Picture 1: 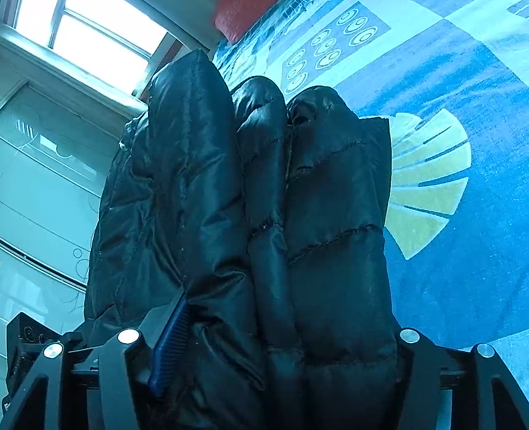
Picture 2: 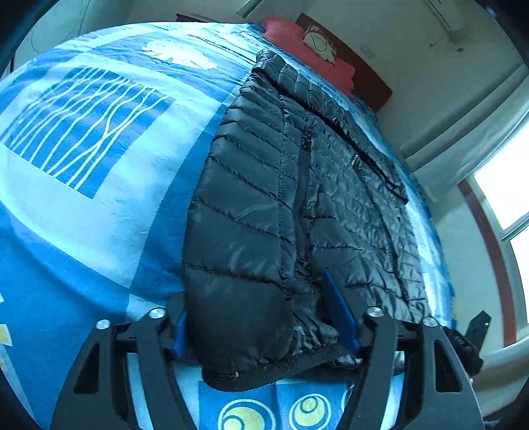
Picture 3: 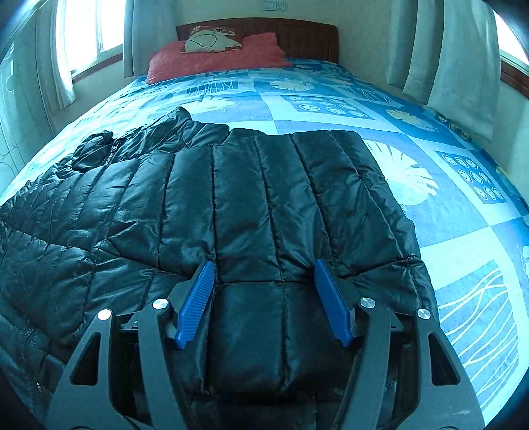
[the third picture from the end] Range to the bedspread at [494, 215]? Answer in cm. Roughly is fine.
9
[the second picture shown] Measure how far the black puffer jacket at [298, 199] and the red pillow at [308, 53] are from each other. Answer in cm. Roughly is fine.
144
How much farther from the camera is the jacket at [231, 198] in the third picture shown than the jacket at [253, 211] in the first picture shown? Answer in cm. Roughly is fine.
4
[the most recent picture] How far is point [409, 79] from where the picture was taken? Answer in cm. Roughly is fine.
41
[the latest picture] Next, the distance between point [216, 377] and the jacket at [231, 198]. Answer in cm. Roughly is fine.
11
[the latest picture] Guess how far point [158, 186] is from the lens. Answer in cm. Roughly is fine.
15
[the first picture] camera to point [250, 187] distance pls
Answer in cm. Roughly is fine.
11
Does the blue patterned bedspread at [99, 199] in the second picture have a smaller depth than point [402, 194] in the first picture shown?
yes
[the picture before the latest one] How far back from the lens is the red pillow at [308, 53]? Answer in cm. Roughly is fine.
103
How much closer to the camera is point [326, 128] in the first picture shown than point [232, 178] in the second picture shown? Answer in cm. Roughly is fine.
4
